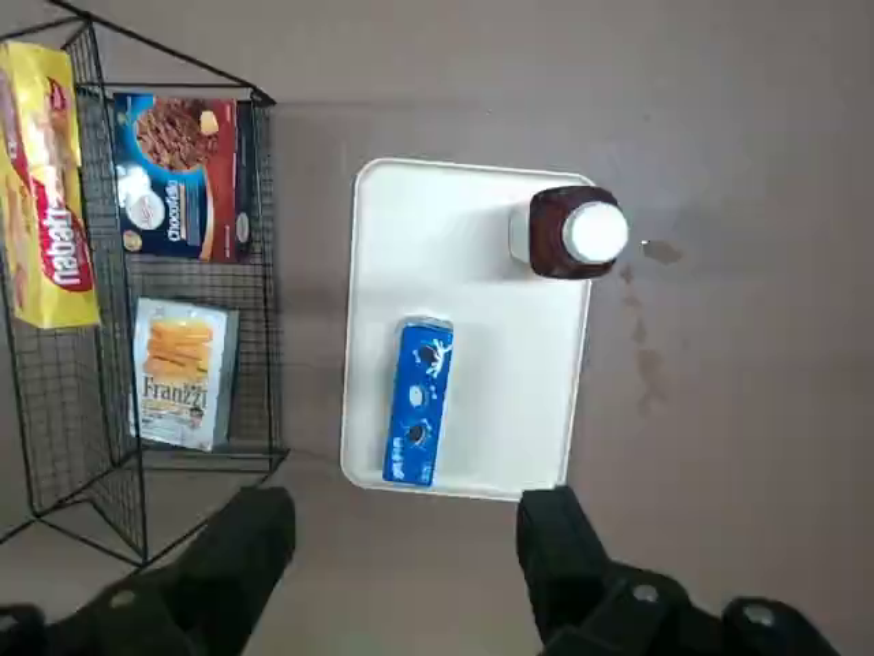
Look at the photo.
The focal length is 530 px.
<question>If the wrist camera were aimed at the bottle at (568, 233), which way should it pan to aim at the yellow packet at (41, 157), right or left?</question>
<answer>left</answer>
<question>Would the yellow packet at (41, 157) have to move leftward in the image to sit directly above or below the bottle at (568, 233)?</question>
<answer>no</answer>
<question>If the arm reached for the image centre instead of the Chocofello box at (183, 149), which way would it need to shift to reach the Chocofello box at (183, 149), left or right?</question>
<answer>left</answer>
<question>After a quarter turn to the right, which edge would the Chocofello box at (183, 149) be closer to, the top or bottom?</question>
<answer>top</answer>
